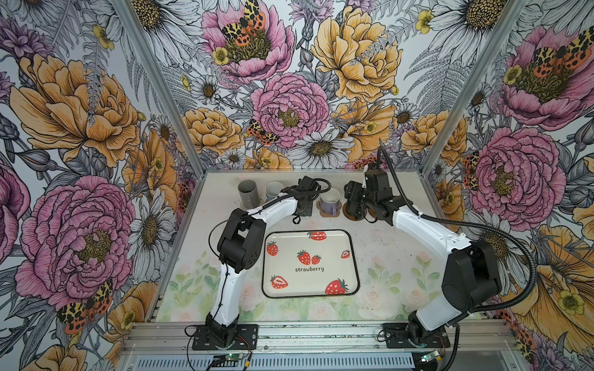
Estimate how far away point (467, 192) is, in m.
0.97
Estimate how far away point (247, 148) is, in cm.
118.5
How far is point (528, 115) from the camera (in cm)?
70.9
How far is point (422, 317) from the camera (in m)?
0.64
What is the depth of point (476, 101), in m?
0.92
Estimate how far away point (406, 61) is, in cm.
88.6
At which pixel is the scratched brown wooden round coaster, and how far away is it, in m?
(345, 207), 1.075 m
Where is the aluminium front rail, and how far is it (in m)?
(496, 336), 0.771 m
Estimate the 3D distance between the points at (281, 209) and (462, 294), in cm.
45.3
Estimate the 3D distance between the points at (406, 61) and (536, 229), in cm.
69.8
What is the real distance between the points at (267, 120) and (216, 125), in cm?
24.0
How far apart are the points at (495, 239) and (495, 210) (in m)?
0.10
